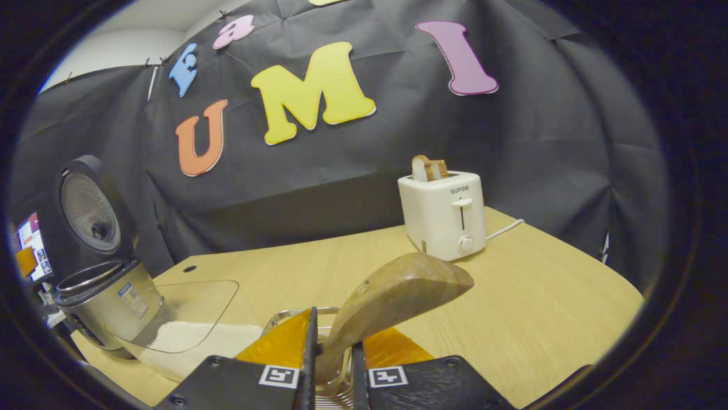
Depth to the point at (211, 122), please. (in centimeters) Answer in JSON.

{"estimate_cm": 66.8}

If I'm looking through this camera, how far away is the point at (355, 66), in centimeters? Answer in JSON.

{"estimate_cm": 51.7}

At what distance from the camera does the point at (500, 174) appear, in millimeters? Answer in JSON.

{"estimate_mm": 552}

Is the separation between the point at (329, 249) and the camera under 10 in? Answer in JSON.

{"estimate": false}

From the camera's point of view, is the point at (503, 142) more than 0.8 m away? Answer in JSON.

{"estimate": false}

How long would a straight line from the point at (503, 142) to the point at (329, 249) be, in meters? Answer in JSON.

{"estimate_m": 0.582}

